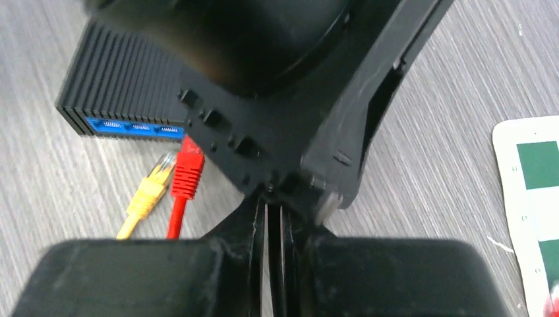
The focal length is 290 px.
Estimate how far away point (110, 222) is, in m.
0.175
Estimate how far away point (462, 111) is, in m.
0.220
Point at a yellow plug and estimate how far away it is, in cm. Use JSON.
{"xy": [154, 184], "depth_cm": 17.5}
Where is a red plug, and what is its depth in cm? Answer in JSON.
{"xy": [191, 158], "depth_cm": 14.3}
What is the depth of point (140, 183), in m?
0.180
